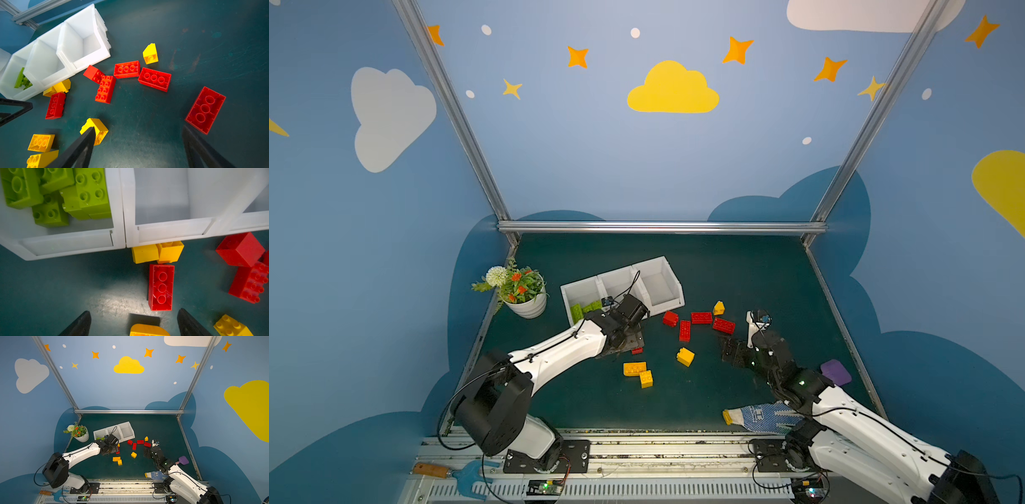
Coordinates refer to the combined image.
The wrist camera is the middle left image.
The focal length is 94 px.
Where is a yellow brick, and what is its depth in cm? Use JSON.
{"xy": [148, 330], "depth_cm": 14.8}
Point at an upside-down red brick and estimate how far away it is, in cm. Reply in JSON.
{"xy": [161, 287], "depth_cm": 14.2}
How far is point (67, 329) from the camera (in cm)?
6.9
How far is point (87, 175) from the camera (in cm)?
9.9
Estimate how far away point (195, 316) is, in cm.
17.1
